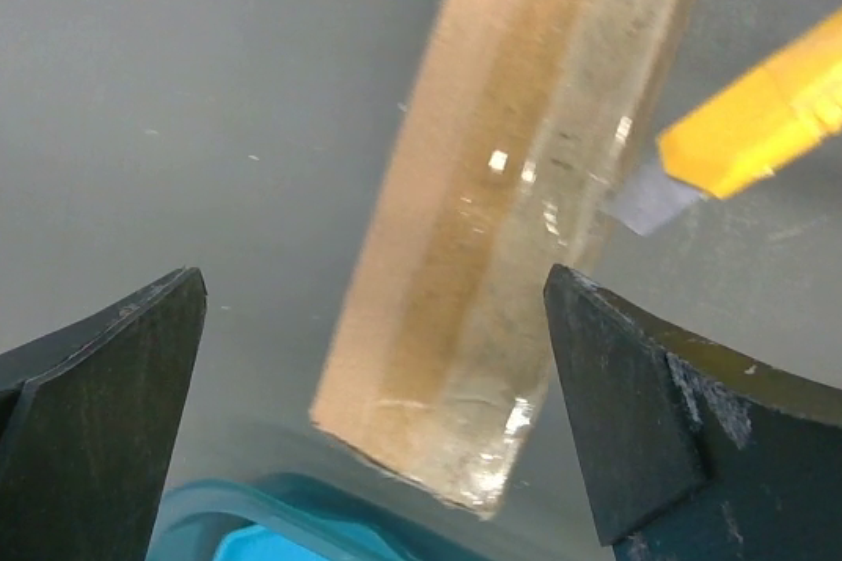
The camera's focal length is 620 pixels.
Under 4.6 cm from my fingertips to the yellow utility knife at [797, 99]? Yes or no?
No
